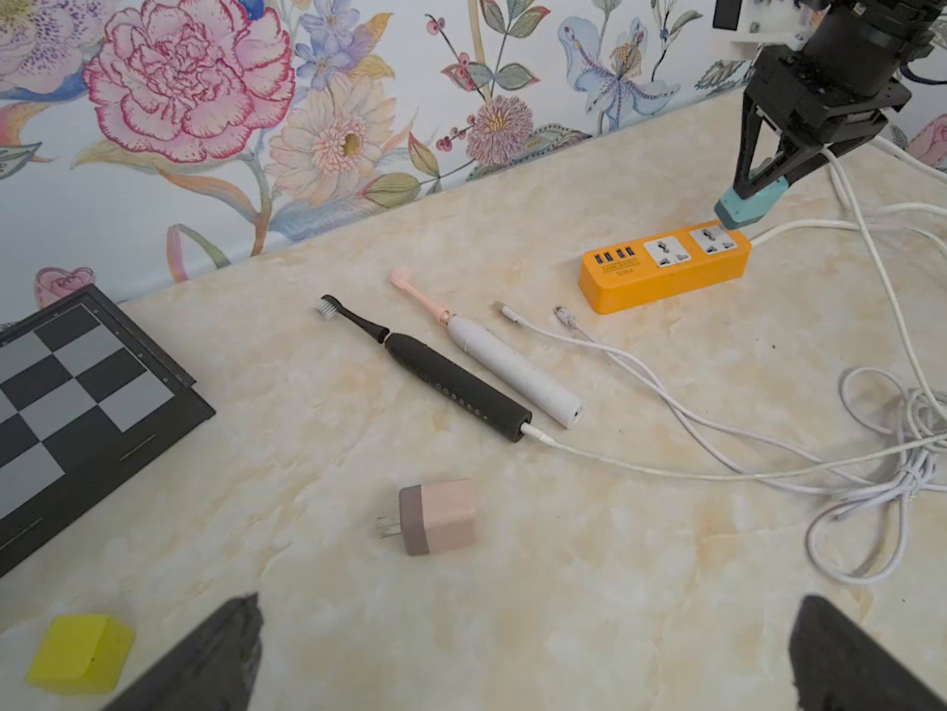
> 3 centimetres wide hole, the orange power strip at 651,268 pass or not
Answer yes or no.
No
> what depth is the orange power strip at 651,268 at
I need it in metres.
~0.484 metres
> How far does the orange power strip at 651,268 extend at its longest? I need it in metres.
~0.165 metres
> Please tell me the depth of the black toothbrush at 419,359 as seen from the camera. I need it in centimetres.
~42.4 centimetres
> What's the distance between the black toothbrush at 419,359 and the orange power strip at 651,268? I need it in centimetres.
~21.5 centimetres
